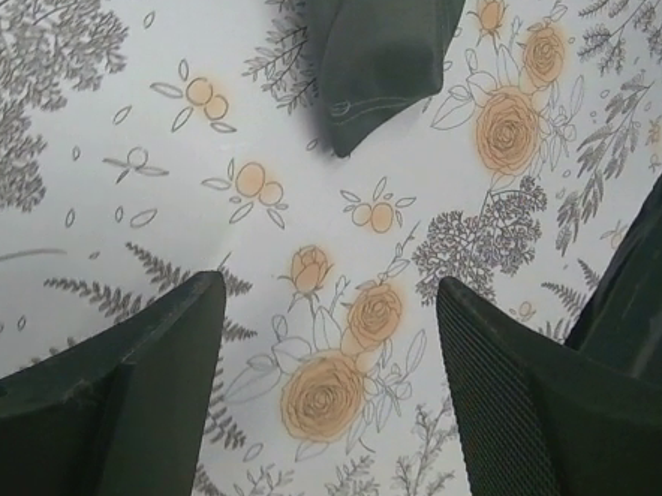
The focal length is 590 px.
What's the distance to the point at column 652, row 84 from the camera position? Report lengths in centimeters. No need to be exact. 31 cm
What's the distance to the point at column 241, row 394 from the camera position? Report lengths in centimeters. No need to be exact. 23 cm
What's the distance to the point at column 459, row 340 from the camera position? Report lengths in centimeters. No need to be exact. 12 cm
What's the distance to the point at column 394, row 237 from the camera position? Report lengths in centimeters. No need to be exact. 25 cm
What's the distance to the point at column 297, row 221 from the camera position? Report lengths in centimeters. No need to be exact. 23 cm
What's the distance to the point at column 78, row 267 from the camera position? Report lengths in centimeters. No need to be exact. 20 cm
